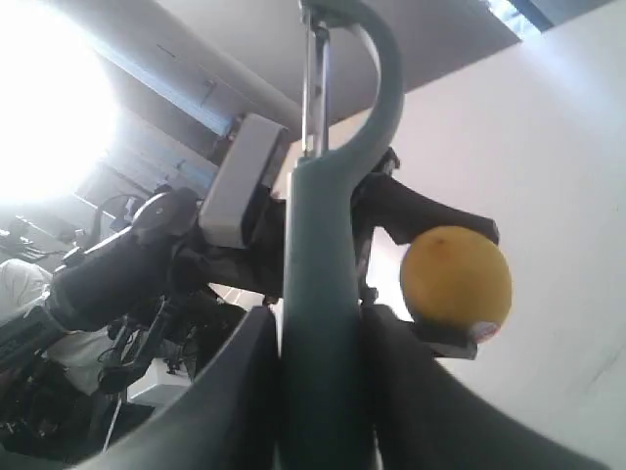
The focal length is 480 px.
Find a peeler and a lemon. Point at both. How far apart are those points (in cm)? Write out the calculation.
Peeler: at (323, 295), depth ≈ 10.5 cm
Lemon: at (457, 277), depth ≈ 23.5 cm
Offset in the image plane ≈ 6.9 cm
Depth offset = 23.5 − 10.5 = 13.0 cm
Distance = √(offset in the image plane² + depth offset²) = √(6.9² + 13.0²) = 14.7 cm
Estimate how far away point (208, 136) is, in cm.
277.6
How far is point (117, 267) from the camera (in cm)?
34.7
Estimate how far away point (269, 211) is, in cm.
30.0
